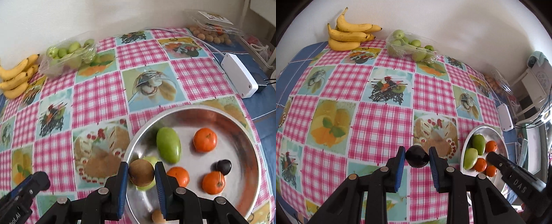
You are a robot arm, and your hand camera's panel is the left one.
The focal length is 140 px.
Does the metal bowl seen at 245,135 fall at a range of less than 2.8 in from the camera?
no

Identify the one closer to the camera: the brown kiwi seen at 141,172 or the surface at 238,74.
the brown kiwi seen at 141,172

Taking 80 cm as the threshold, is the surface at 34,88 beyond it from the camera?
no

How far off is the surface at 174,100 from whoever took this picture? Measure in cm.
25.7 cm

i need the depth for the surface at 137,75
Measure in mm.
300 mm

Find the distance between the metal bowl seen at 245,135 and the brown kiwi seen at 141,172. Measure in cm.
19.3 cm

